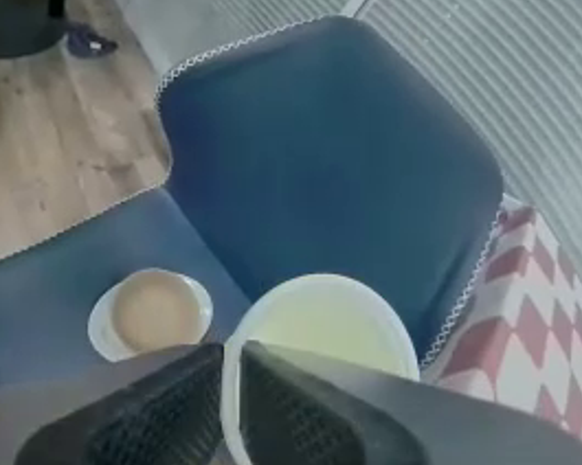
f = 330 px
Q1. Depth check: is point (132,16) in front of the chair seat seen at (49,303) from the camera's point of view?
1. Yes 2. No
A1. 2

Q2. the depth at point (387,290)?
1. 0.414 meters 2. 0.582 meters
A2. 1

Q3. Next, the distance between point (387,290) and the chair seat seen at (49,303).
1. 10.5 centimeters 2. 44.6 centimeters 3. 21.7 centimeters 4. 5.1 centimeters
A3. 2

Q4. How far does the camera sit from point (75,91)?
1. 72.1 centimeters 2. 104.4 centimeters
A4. 2

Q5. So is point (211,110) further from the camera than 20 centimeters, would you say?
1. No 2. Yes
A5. 2

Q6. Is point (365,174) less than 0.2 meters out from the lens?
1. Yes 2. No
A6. 2

